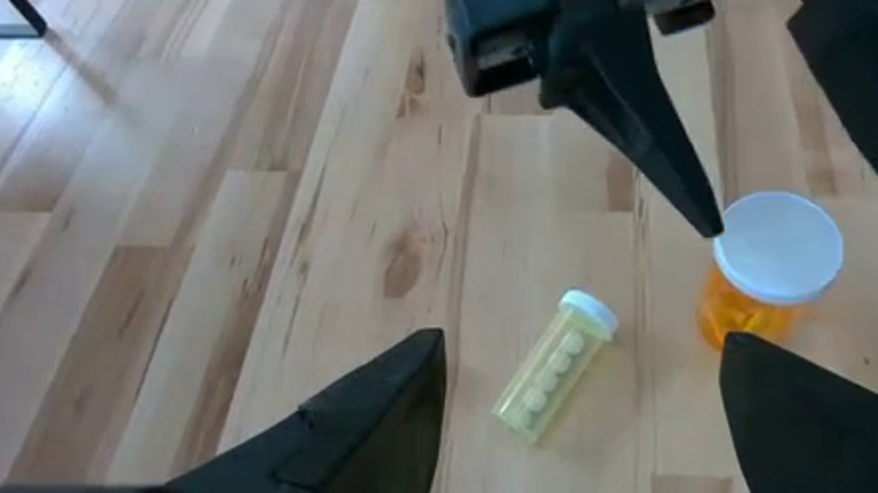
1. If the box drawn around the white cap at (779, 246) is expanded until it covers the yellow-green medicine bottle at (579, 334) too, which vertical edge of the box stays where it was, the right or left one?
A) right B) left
A) right
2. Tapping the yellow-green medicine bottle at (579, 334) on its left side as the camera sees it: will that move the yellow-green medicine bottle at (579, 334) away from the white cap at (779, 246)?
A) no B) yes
A) no
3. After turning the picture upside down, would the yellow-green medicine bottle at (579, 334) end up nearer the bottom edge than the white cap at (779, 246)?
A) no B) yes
A) no
